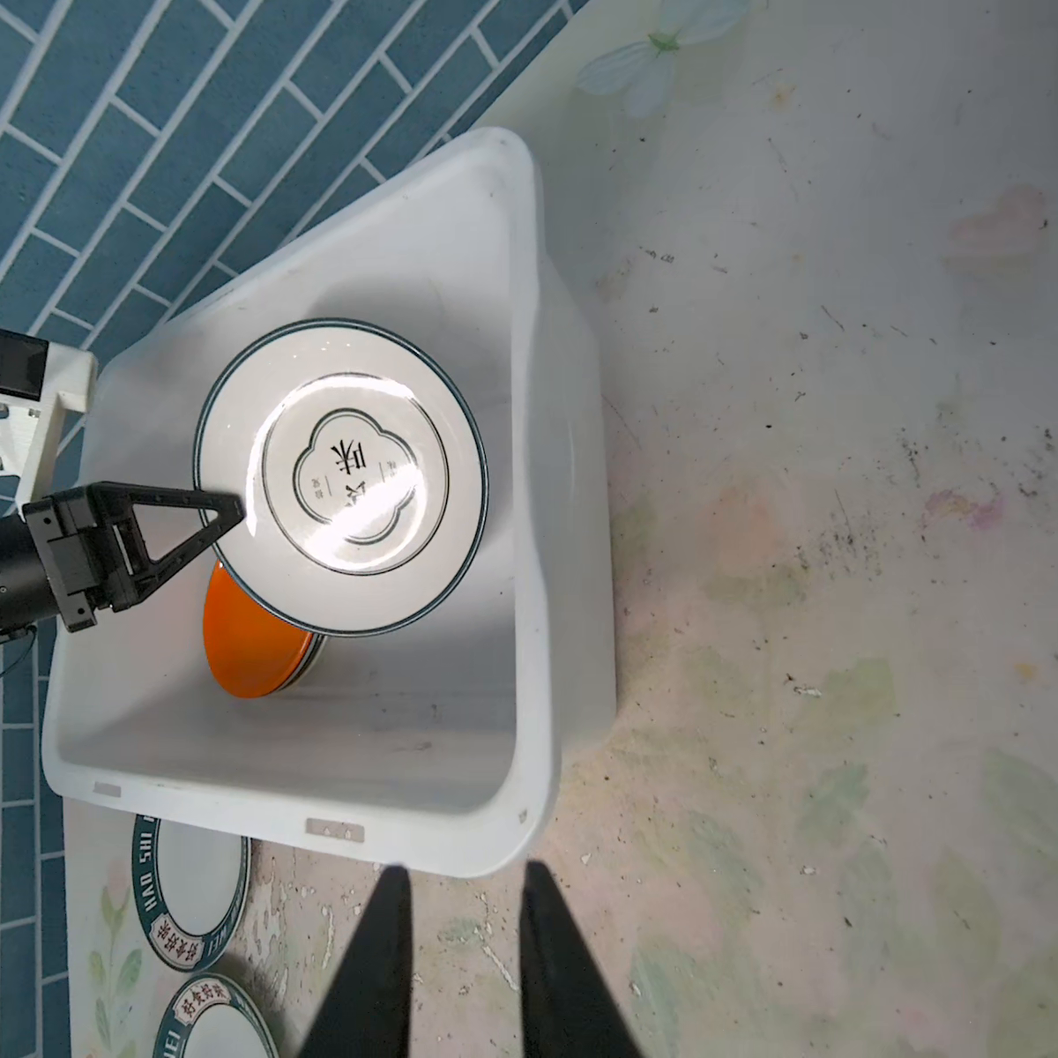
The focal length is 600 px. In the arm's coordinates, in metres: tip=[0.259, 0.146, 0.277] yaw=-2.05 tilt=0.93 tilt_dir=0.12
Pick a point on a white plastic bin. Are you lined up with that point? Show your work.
White plastic bin: at (384, 711)
Spot straight below the gripper: (772, 773)
Error right in the image ≈ -0.253 m
Error up in the image ≈ 0.032 m
Image right, in the arm's axes = (cos(yaw), sin(yaw)) = (cos(-2.05), sin(-2.05)) = (-0.461, -0.887)
Image up, in the arm's axes = (-sin(yaw), cos(yaw)) = (0.887, -0.461)
Move = error right × image right + error up × image up = -0.253 × (-0.461, -0.887) + 0.032 × (0.887, -0.461) = (0.145, 0.210) m
New position = tip + move = (0.259, 0.146) + (0.145, 0.210) = (0.404, 0.356) m
Distance to move = √(0.145² + 0.210²) = 0.255 m
Lined up (within 0.02 m)? 0.255 ≥ 0.02, so no
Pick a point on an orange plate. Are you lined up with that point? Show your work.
Orange plate: at (261, 651)
Spot straight below the gripper: (772, 773)
Error right in the image ≈ -0.361 m
Error up in the image ≈ 0.076 m
Image right, in the arm's axes = (cos(yaw), sin(yaw)) = (cos(-2.05), sin(-2.05)) = (-0.461, -0.887)
Image up, in the arm's axes = (-sin(yaw), cos(yaw)) = (0.887, -0.461)
Move = error right × image right + error up × image up = -0.361 × (-0.461, -0.887) + 0.076 × (0.887, -0.461) = (0.234, 0.285) m
New position = tip + move = (0.259, 0.146) + (0.234, 0.285) = (0.493, 0.431) m
Distance to move = √(0.234² + 0.285²) = 0.369 m
Lined up (within 0.02 m)? 0.369 ≥ 0.02, so no
